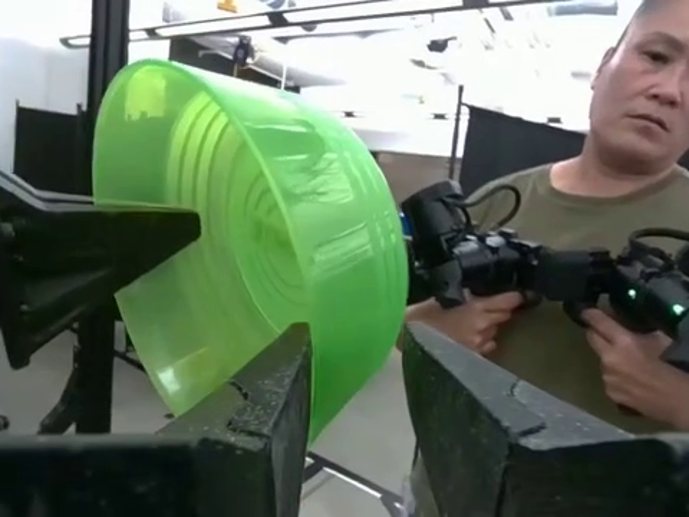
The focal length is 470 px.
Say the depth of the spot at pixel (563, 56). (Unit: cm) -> 359.4 centimetres.
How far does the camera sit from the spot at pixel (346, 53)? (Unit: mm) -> 3960 millimetres.
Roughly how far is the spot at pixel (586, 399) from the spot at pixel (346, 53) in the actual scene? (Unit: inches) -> 153.4 inches.
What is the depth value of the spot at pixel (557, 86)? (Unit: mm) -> 3705 millimetres.
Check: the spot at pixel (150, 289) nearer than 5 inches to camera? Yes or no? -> No.
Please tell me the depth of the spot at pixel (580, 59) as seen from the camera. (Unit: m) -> 3.535 metres.
